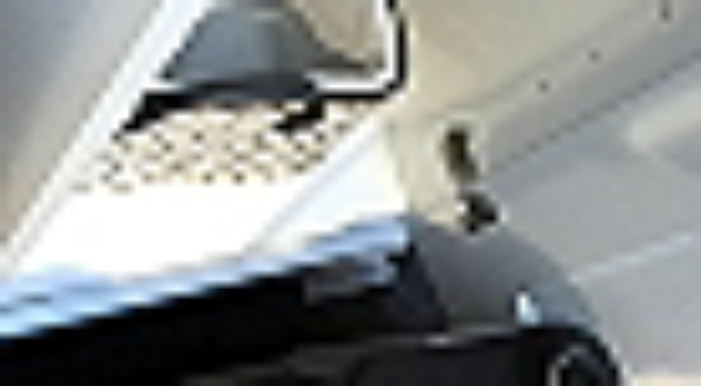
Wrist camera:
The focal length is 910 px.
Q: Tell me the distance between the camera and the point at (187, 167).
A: about 28.5 inches
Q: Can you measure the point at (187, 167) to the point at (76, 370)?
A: about 7.8 inches
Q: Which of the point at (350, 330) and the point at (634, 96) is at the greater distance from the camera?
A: the point at (350, 330)
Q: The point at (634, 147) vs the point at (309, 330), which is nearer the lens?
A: the point at (634, 147)
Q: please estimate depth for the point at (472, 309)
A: about 33.1 inches
